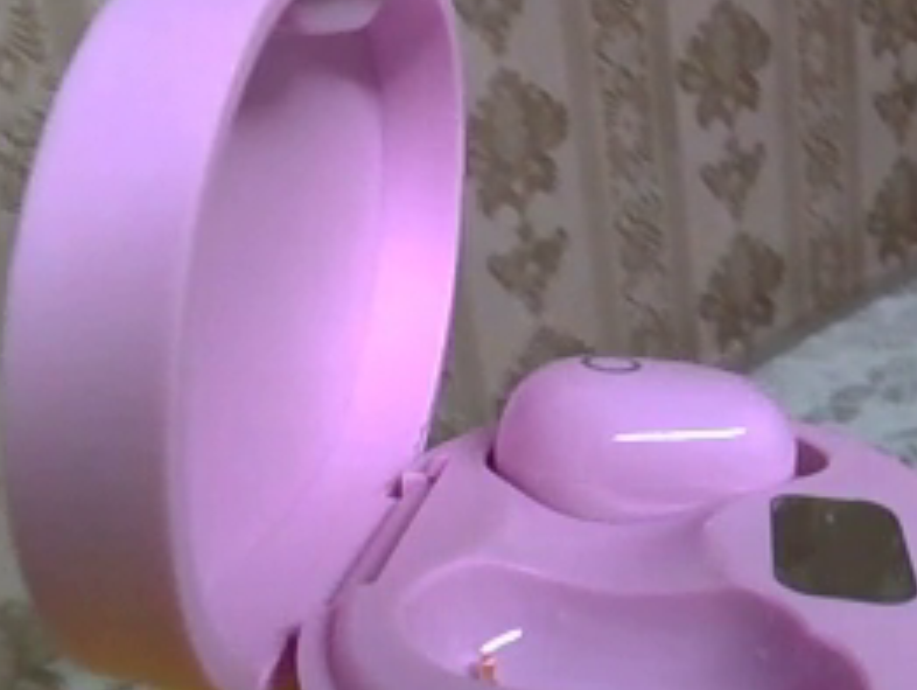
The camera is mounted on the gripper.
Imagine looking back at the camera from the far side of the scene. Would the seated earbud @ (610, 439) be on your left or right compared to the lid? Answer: left
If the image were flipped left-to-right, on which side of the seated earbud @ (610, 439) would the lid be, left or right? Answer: right
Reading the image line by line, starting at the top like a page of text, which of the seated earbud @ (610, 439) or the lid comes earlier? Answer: the lid
